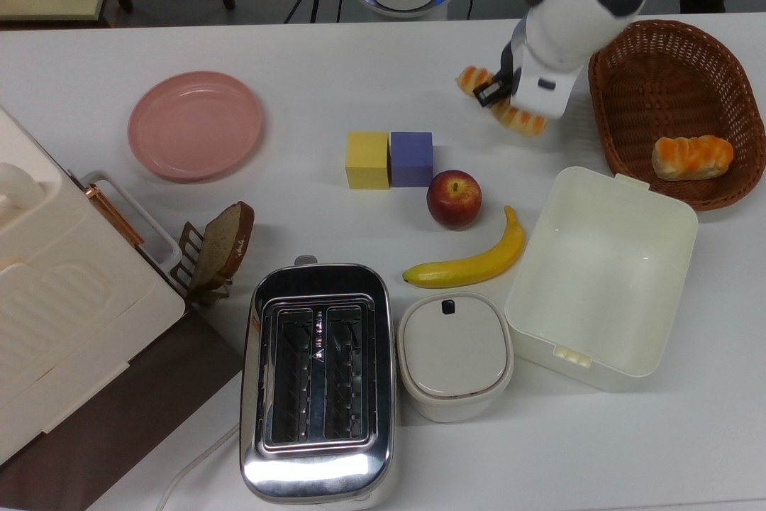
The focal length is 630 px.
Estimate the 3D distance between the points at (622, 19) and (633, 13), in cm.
1.3
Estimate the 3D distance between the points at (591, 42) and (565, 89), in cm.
9.0
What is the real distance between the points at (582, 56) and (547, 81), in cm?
5.1
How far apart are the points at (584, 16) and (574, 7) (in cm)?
1.3
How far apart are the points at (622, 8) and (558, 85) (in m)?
0.138
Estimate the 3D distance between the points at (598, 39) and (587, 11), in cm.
4.0
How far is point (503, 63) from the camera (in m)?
0.797
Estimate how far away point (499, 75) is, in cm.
81.6
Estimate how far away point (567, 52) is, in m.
0.682
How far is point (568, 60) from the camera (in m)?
0.704
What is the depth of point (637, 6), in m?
0.616
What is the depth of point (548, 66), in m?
0.718
